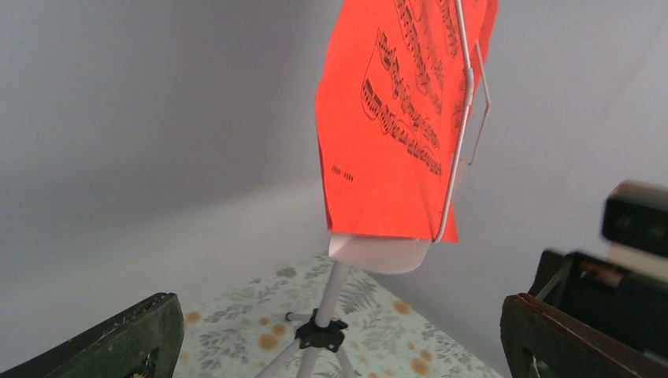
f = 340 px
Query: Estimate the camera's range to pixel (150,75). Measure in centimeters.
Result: 44.9
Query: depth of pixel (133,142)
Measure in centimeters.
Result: 47.1
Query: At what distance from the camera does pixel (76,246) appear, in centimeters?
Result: 47.7
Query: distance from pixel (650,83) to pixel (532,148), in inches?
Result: 8.1
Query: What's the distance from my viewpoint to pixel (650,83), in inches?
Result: 22.8
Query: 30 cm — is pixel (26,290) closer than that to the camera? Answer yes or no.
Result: No
